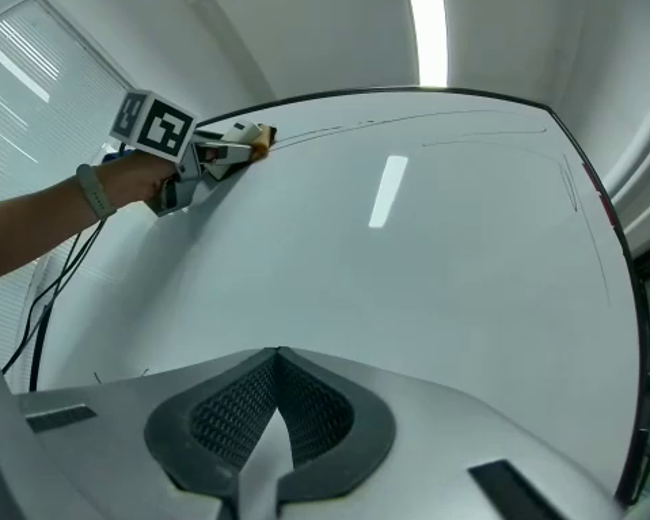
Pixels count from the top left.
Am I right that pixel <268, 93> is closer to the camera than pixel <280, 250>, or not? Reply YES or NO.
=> NO
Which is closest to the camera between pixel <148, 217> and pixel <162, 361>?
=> pixel <162, 361>
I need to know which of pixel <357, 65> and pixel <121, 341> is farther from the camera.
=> pixel <357, 65>
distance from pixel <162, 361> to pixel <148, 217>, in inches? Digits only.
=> 10.8
